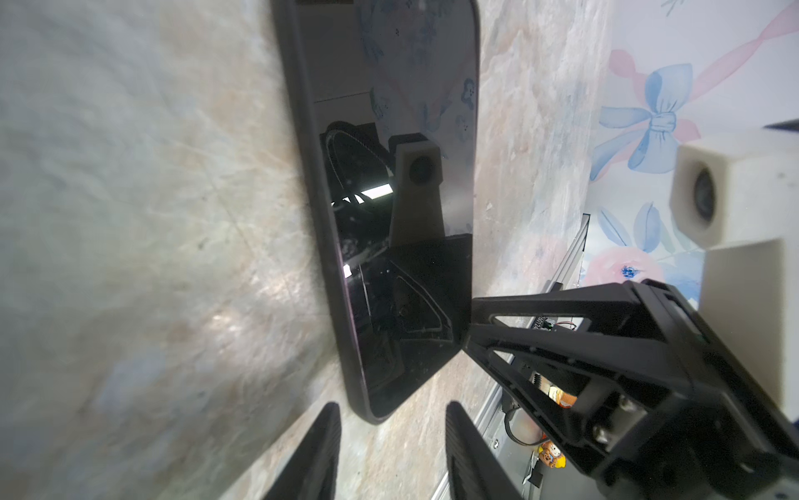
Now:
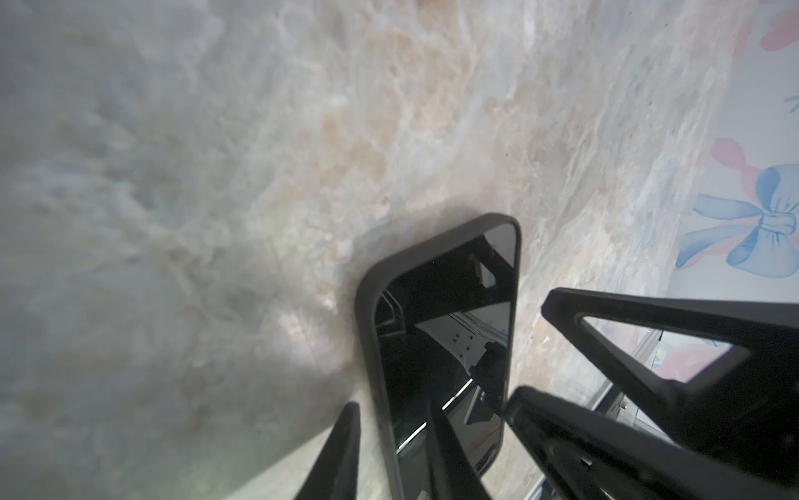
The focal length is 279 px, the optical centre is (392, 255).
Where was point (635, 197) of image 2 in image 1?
[555, 66]
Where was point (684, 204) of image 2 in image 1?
[593, 106]
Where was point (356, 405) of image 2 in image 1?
on the gripper
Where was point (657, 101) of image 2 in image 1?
out of view
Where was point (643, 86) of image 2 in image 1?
out of view
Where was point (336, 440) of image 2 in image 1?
on the gripper
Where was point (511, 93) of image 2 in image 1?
out of view
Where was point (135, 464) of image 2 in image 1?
out of view
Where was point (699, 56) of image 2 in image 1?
out of view
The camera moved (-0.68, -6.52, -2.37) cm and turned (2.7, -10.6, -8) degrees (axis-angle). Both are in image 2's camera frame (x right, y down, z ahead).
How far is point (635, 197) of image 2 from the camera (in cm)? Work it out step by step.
Same point in image 1: (555, 66)
Lens distortion: small, but non-square pixels can throw off triangulation
Estimated depth ≈ 22.3 cm
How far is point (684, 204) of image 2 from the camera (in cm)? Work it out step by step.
Same point in image 1: (593, 106)
Lens distortion: small, but non-square pixels can throw off triangulation
Estimated depth ≈ 33.9 cm
